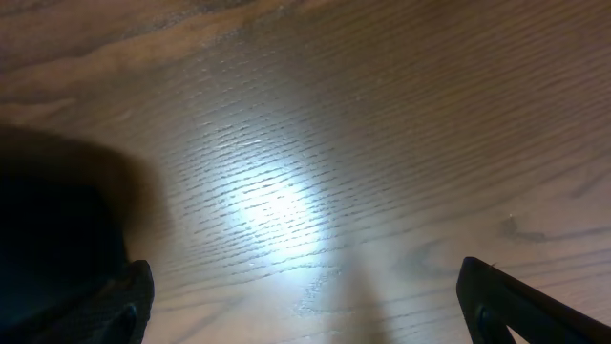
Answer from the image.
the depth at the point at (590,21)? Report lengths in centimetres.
Approx. 17.1 cm.
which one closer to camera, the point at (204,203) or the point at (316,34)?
The point at (316,34).
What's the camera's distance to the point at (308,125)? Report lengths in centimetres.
Approx. 19.1 cm.
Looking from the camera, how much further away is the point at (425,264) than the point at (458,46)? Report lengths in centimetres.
Approx. 6.8 cm.
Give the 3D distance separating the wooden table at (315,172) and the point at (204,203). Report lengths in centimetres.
Approx. 7.9 cm.
